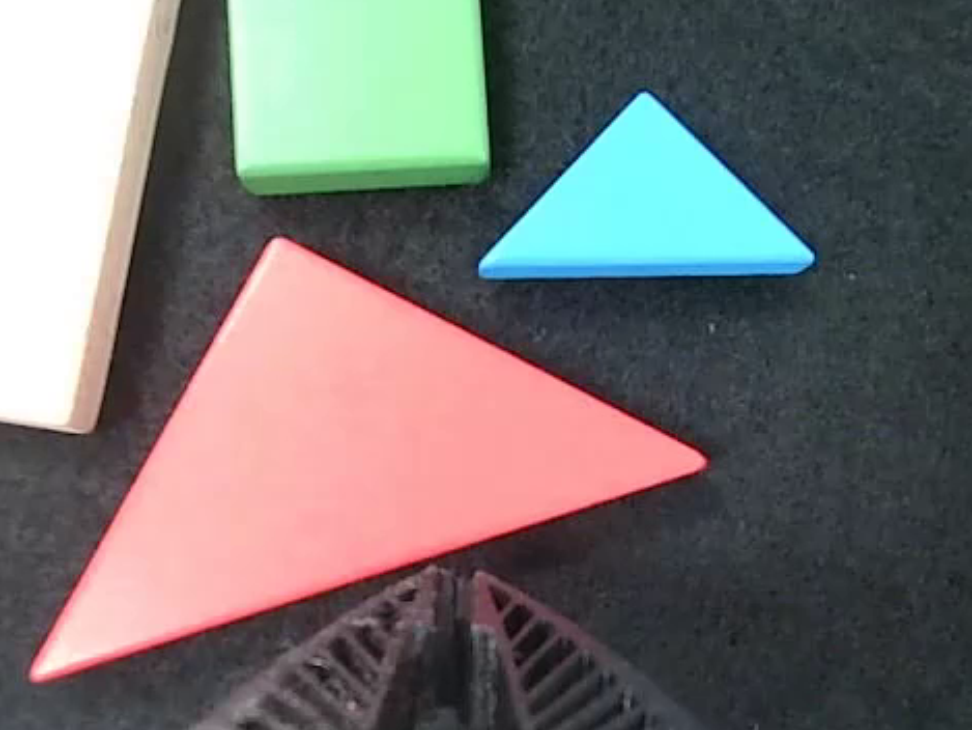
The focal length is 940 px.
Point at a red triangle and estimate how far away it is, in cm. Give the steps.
Pixel: (353, 455)
Edge pixels: (265, 249), (370, 576)
Size in pixels = sqrt((370 - 265)^2 + (576 - 249)^2) = 343 px
Actual size ≈ 4.7 cm
Depth = focal length * actual size / size in pixels = 940 * 4.7 / 343 = 12.9 cm
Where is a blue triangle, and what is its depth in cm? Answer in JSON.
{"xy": [651, 204], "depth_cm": 13.1}
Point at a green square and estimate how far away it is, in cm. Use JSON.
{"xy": [359, 83], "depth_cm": 13.1}
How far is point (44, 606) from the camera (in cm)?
13.3
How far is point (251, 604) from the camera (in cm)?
12.6
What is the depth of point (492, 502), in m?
0.129
